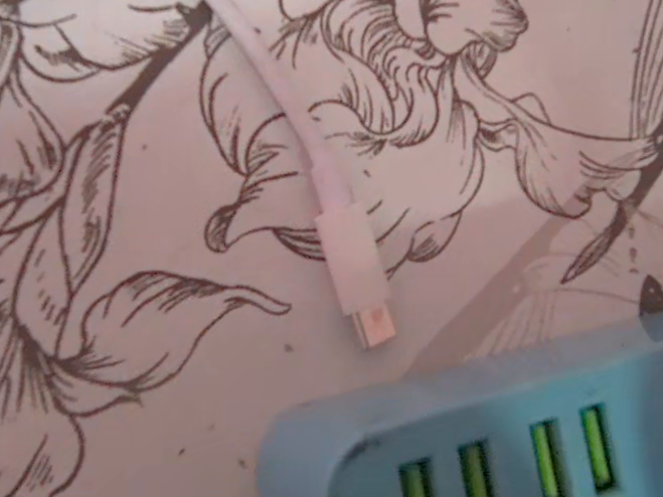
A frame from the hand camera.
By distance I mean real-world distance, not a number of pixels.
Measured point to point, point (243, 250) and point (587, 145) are 8.1 cm apart.
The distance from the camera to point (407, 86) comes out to 13.5 cm.
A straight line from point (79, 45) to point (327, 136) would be 4.5 cm long.
